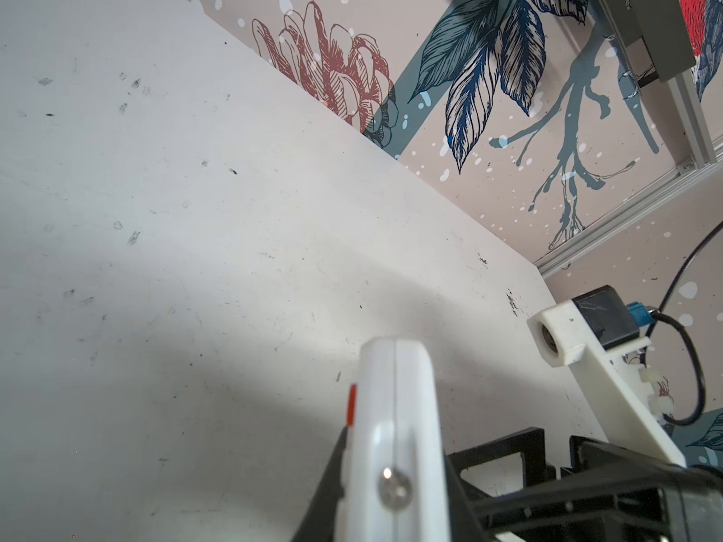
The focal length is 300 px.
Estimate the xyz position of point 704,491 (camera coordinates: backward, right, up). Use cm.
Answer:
(-9.6, 11.7, -7.0)

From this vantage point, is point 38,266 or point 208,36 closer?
point 38,266

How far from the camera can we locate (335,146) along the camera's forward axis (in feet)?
1.436

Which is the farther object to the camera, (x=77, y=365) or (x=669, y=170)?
(x=669, y=170)

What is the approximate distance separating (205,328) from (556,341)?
0.209 metres

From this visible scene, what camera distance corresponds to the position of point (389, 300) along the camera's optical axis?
1.063ft

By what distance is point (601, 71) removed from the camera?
0.515 meters

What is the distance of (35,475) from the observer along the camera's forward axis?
0.129m

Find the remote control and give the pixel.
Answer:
(395,422)

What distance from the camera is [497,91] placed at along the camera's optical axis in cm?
53.6

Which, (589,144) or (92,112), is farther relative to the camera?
(589,144)

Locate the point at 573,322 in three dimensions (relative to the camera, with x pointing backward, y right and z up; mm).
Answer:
(-165, 122, -28)

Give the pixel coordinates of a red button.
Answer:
(352, 403)

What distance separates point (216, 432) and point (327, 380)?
78 mm

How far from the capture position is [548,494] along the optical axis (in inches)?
4.45

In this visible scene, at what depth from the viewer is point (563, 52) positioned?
49.5cm

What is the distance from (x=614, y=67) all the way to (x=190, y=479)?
781 millimetres

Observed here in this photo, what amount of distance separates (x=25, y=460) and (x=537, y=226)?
2.935ft

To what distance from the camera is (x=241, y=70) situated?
1.269 ft
